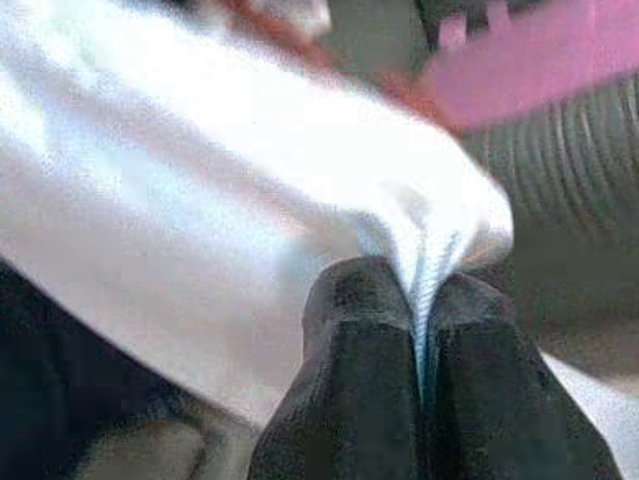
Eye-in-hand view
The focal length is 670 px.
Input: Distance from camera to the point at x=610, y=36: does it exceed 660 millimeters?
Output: Yes.
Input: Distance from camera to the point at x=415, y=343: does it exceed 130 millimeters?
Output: No.
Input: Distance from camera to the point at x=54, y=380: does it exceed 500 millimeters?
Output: Yes.
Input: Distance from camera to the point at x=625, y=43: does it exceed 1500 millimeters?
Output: No.
